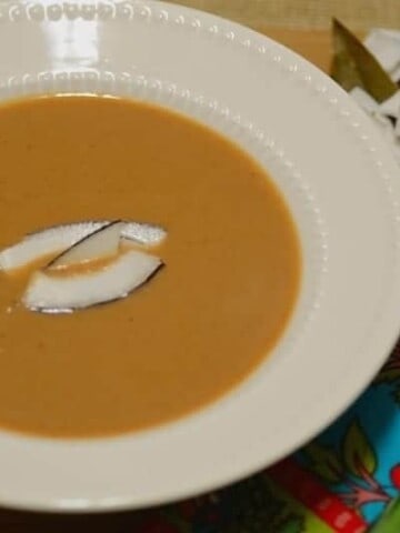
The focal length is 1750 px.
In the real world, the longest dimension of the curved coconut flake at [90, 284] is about 1.9 inches.
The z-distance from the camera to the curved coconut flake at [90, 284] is 22.9 inches.
